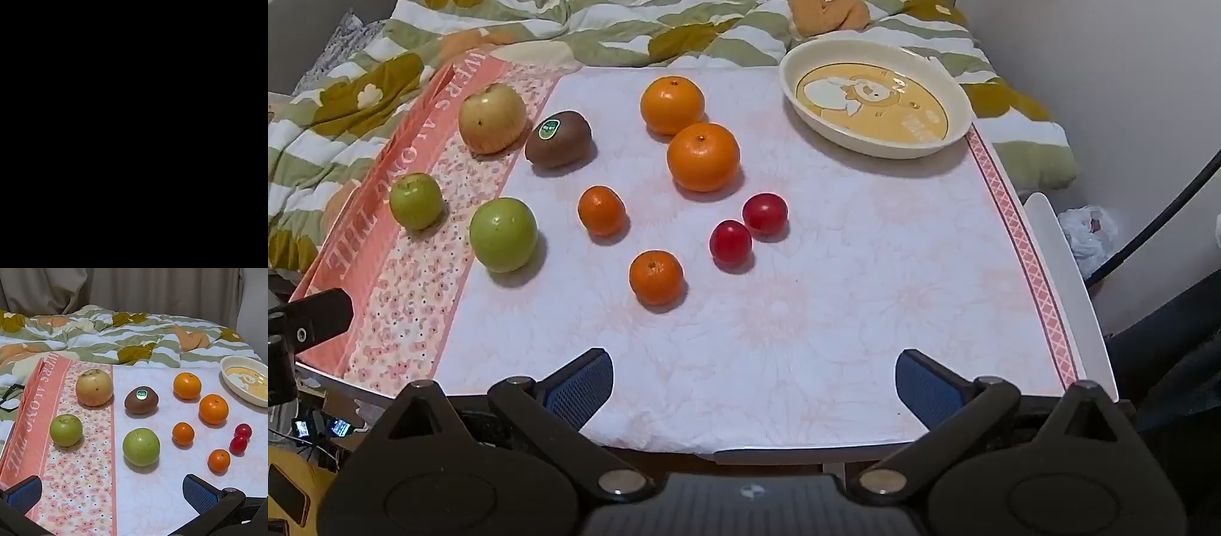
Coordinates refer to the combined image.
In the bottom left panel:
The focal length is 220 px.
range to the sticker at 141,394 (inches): 15.3
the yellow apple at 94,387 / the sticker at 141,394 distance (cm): 8.7
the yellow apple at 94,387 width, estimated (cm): 7.2
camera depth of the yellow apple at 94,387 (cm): 39.5
